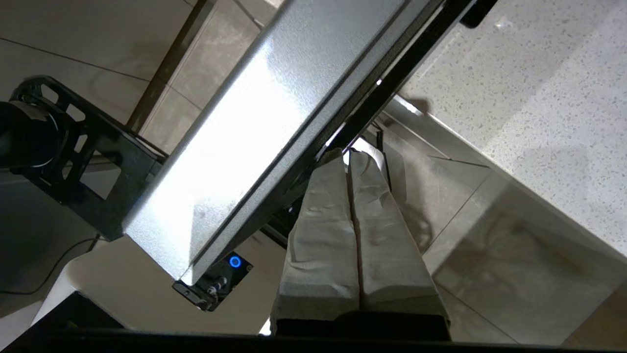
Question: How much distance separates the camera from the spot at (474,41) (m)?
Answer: 0.33 meters

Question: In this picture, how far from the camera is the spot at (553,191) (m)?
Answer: 0.33 meters

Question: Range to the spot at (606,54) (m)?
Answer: 0.31 meters

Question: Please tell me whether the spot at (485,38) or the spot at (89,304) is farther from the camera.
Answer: the spot at (485,38)

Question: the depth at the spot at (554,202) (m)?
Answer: 0.33 meters

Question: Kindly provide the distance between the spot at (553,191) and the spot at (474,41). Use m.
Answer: 0.18 meters

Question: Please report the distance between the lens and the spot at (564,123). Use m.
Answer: 0.32 meters

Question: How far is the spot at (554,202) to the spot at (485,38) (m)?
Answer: 0.19 meters

